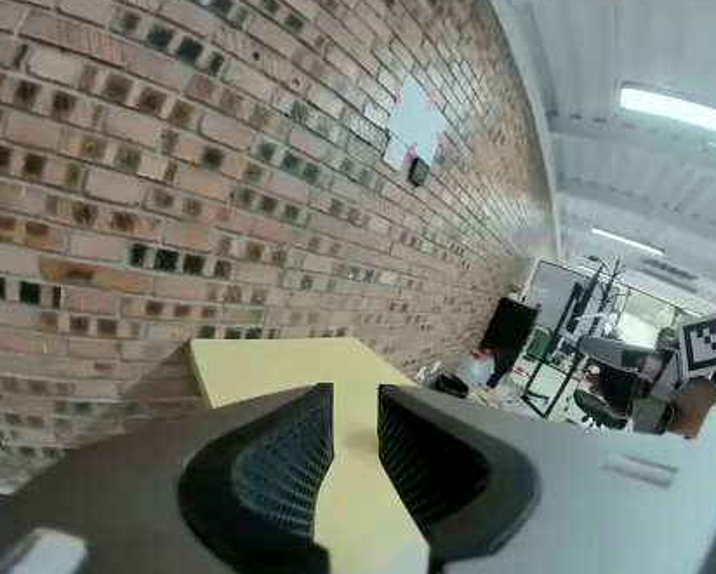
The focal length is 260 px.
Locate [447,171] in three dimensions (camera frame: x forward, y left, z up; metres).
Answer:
(1.046, -0.395, 0.499)

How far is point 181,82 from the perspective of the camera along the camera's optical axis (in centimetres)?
35.5

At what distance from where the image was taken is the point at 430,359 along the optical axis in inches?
69.92

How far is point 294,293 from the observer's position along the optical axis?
76.8 centimetres

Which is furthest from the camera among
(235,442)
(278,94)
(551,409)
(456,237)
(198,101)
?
(551,409)

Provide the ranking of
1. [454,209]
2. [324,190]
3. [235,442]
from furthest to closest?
[454,209]
[324,190]
[235,442]

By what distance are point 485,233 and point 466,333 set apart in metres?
0.921

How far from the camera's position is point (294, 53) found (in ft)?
1.510

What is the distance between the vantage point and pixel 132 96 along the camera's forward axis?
31.0 cm

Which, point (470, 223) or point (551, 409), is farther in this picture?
point (551, 409)

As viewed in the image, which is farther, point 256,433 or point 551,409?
point 551,409

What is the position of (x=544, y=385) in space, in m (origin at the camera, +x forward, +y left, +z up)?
(3.031, -2.476, -1.358)

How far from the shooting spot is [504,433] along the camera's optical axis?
0.071 meters

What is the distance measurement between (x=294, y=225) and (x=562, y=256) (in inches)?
195.73

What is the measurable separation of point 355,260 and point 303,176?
13.67 inches

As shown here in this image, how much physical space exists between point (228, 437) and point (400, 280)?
42.64 inches

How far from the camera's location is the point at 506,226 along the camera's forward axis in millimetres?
1885

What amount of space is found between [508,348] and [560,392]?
0.655 meters

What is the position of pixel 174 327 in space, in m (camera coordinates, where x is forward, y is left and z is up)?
(0.558, 0.441, -0.108)

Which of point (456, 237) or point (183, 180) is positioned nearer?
point (183, 180)

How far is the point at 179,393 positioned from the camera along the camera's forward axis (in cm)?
63.0

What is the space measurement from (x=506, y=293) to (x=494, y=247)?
108.9 centimetres

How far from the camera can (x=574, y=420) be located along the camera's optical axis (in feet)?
7.992
